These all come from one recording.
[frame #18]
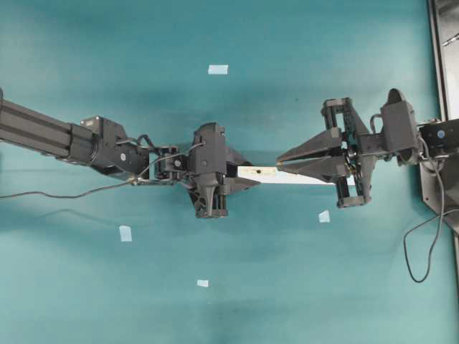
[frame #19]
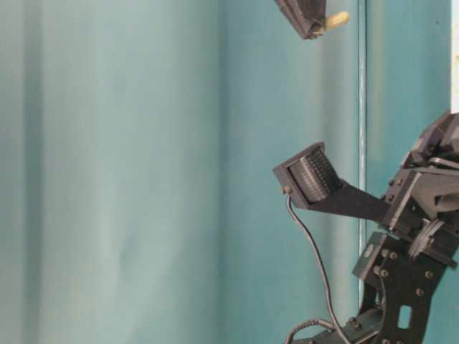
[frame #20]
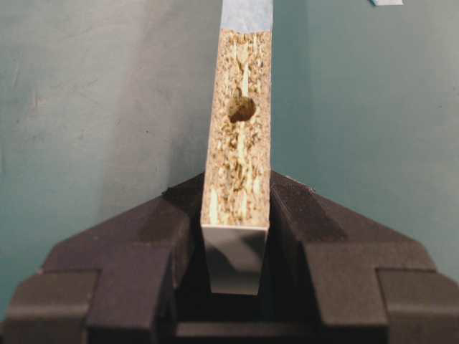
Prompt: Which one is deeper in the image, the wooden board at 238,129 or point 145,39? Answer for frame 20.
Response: Point 145,39.

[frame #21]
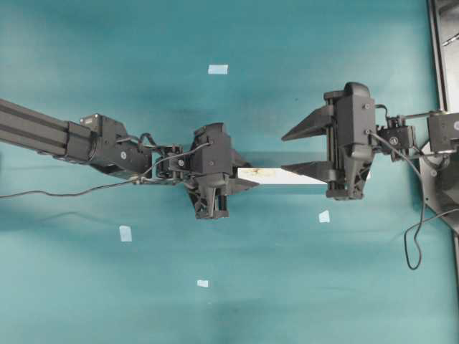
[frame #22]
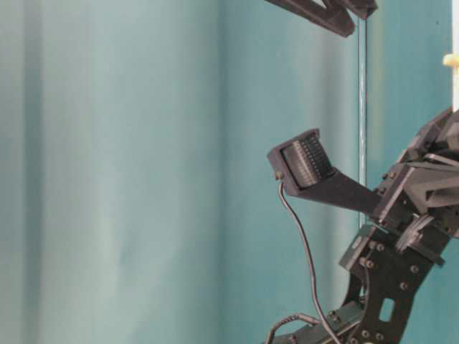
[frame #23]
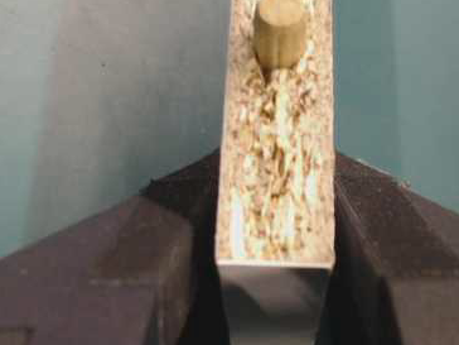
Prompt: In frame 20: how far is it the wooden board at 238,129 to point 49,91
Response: 114 mm.

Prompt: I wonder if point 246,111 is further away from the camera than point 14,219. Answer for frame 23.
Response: No.

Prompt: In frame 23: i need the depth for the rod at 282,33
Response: 130 mm.

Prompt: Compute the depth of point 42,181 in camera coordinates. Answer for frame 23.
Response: 176 mm.

